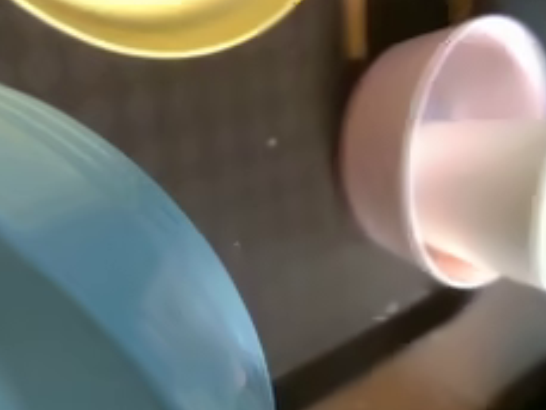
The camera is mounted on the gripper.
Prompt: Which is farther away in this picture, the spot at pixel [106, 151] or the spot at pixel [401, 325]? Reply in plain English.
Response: The spot at pixel [401, 325] lies farther out.

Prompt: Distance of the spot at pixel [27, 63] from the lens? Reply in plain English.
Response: 9.3 in from the camera.

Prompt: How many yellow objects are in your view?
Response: There is one yellow object.

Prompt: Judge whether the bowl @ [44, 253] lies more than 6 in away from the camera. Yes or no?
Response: No.

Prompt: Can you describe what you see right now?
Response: I see a close-up, slightly blurry view of a dark grey surface with part of a big blue rounded dish on the left, the edge of a yellow one at the top, and a pink cup-like container on its side at the right with a paler piece inside it.

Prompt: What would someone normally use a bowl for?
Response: A bowl is normally used for holding or serving food.

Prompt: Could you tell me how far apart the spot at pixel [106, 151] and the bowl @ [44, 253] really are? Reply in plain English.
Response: Just about 1.5 in.

